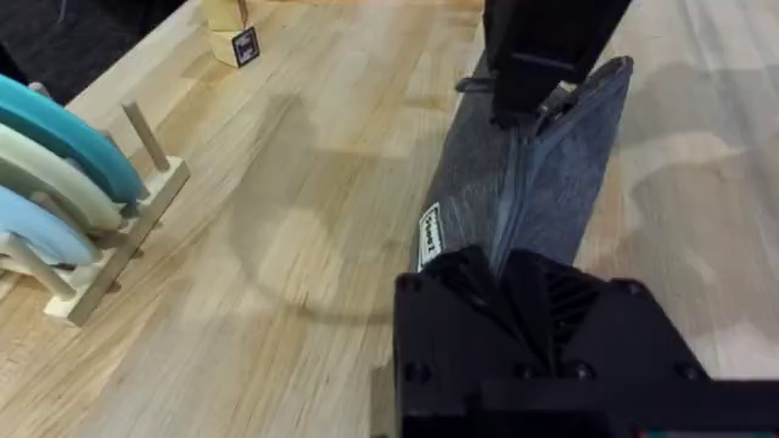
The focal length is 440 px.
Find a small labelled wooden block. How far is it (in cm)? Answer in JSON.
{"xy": [234, 44], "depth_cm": 39.3}
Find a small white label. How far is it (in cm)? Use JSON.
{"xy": [431, 232], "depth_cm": 24.2}
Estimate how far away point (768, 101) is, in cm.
39.8
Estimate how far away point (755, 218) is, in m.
0.31
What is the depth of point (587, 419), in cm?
8.3
